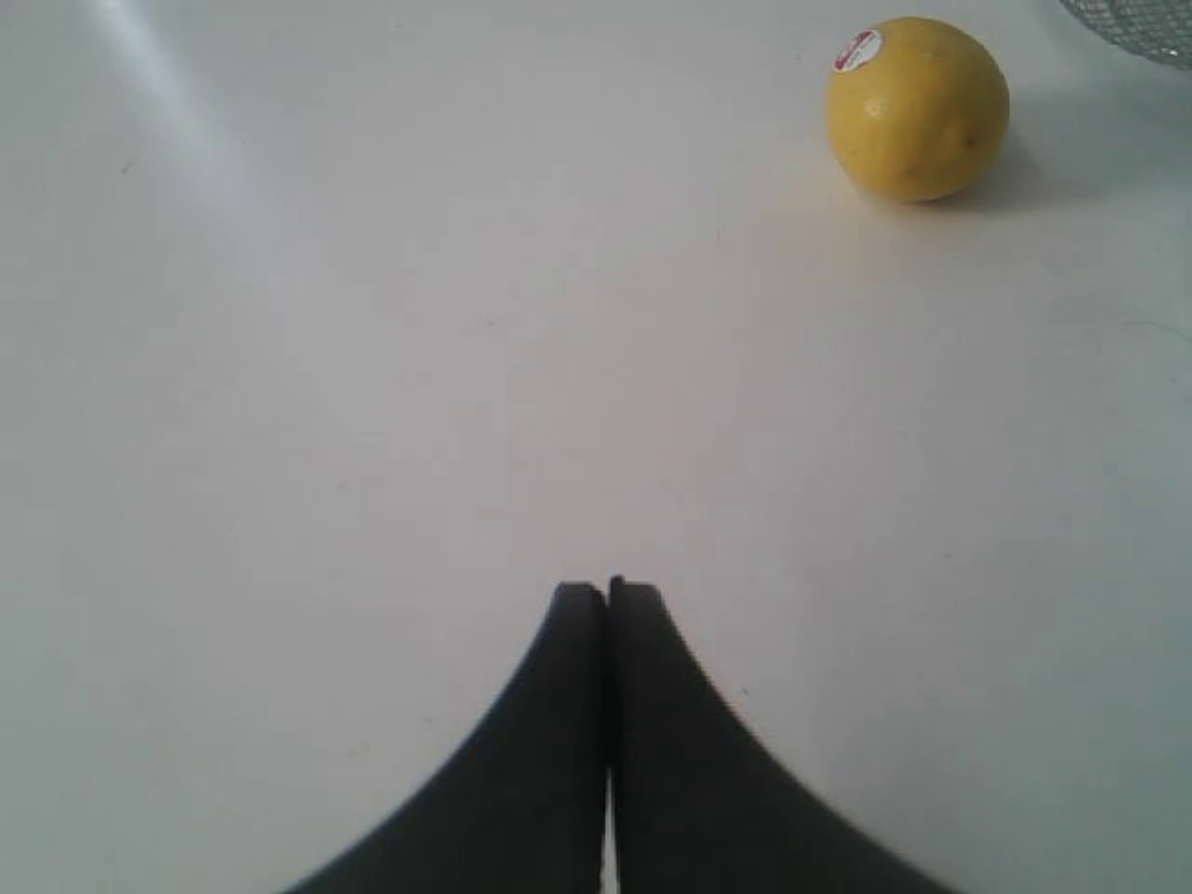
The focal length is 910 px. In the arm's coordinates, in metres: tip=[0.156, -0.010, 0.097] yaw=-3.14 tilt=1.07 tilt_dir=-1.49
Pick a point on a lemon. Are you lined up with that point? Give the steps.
Lemon: pixel (917, 92)
Where the gripper would land if it went straight down: (673, 870)
Error right in the image ≈ 0.091 m
Error up in the image ≈ 0.208 m
Image right, in the arm's axes = (cos(yaw), sin(yaw)) = (cos(-3.14), sin(-3.14)) = (-1.000, -0.002)
Image up, in the arm's axes = (-sin(yaw), cos(yaw)) = (0.002, -1.000)
Move = error right * image right + error up * image up = 0.091 * (-1.000, -0.002) + 0.208 * (0.002, -1.000) = (-0.091, -0.208) m
Goal = tip + move = (0.156, -0.010) + (-0.091, -0.208) = (0.065, -0.218) m
Length of the move = sqrt((-0.091)^2 + (-0.208)^2) = 0.227 m
Lined up (within 0.02 m)? 0.227 >= 0.02, so no
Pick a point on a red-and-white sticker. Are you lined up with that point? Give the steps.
Red-and-white sticker: pixel (863, 47)
Where the gripper would land if it went straight down: (673, 870)
Error right in the image ≈ 0.079 m
Error up in the image ≈ 0.234 m
Image right, in the arm's axes = (cos(yaw), sin(yaw)) = (cos(-3.14), sin(-3.14)) = (-1.000, -0.002)
Image up, in the arm's axes = (-sin(yaw), cos(yaw)) = (0.002, -1.000)
Move = error right * image right + error up * image up = 0.079 * (-1.000, -0.002) + 0.234 * (0.002, -1.000) = (-0.079, -0.234) m
Goal = tip + move = (0.156, -0.010) + (-0.079, -0.234) = (0.077, -0.244) m
Length of the move = sqrt((-0.079)^2 + (-0.234)^2) = 0.247 m
Lined up (within 0.02 m)? 0.247 >= 0.02, so no
